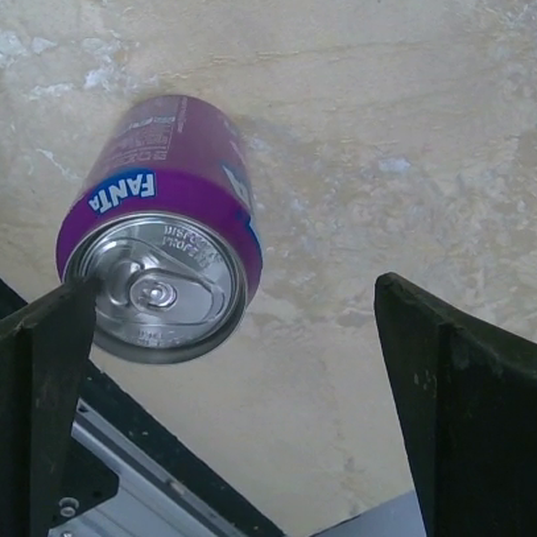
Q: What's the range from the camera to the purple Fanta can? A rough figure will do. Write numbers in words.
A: Fourteen centimetres.
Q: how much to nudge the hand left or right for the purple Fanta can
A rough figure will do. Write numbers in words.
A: Left by two centimetres.
